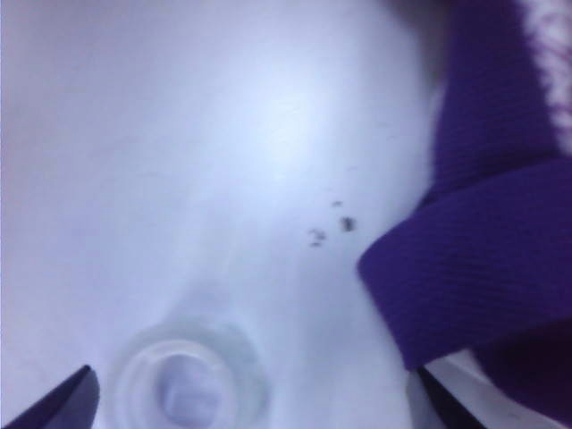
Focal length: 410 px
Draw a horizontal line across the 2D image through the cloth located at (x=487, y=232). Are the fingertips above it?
No.
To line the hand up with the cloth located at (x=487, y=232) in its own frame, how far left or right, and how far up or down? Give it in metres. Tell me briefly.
Move the gripper 0.05 metres right and 0.03 metres up.
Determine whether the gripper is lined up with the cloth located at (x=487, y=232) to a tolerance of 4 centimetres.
No
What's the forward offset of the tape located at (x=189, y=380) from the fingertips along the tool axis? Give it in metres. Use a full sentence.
To be level with the tape located at (x=189, y=380), the gripper must still advance 0.03 metres.
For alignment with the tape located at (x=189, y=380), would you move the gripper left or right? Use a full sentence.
With respect to the fingers, the tape located at (x=189, y=380) is located on the left.
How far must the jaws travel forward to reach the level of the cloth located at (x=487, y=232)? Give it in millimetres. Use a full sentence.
For the fingertips to be even with the cloth located at (x=487, y=232), the arm must advance 9 millimetres.
